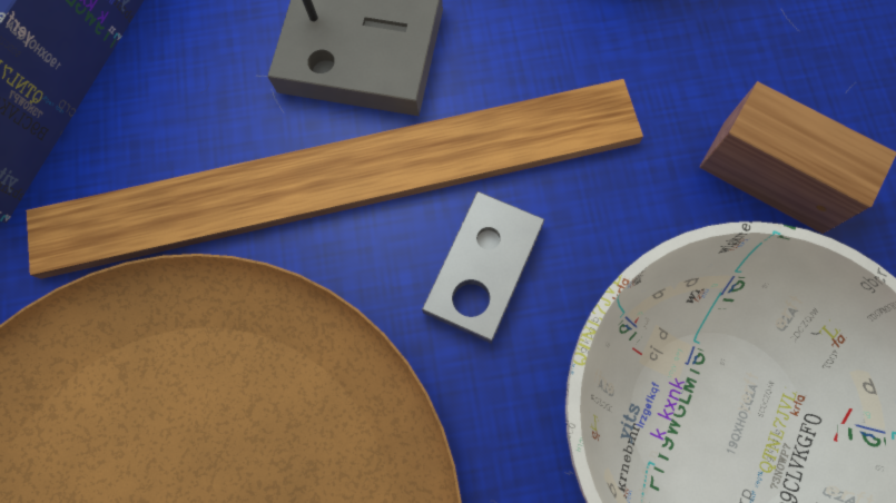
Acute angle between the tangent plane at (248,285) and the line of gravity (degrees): 55°
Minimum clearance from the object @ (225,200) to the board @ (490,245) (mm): 9mm
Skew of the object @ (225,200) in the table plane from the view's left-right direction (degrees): 13°
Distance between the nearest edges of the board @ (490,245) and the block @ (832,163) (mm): 83mm
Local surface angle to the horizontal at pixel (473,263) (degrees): 0°
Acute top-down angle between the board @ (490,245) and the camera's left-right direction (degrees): 66°
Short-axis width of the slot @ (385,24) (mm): 5mm
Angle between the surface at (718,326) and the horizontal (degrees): 40°
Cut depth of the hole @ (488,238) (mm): 6mm
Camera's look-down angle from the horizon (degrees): 75°
